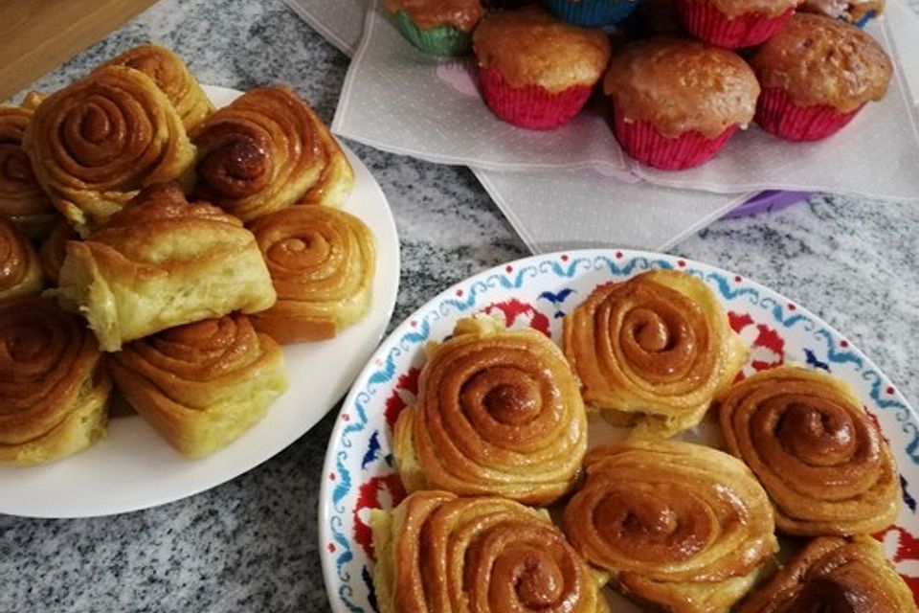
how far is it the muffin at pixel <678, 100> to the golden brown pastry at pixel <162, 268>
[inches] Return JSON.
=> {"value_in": 10.3}
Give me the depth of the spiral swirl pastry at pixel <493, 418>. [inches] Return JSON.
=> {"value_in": 22.0}
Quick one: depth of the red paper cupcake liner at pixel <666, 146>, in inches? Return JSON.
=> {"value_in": 27.0}
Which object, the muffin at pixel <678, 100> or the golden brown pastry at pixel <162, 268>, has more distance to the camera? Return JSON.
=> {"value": "muffin"}
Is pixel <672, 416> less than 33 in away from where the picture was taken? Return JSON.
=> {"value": true}
